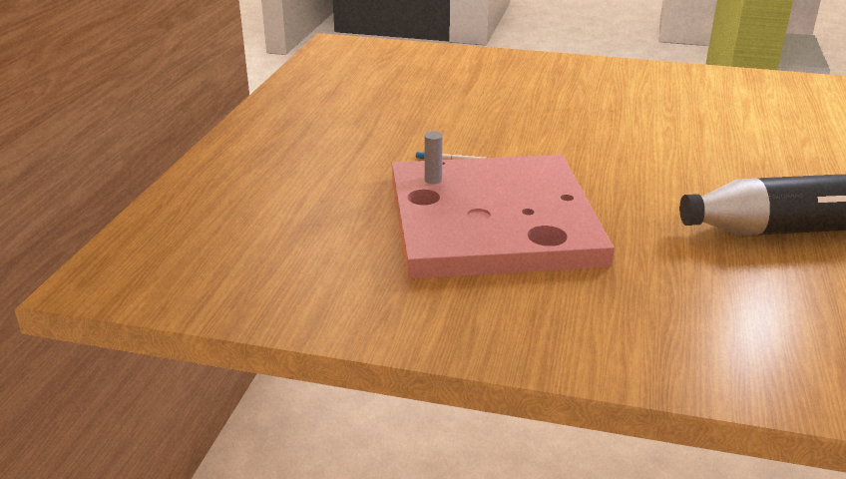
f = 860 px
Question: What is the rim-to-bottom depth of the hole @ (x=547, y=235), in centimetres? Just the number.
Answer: 2

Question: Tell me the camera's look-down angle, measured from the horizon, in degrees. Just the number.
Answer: 32

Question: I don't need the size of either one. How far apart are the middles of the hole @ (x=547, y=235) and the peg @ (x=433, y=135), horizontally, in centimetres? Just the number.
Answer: 15

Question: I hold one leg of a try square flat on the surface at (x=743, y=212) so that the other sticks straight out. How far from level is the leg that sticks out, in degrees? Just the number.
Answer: 18

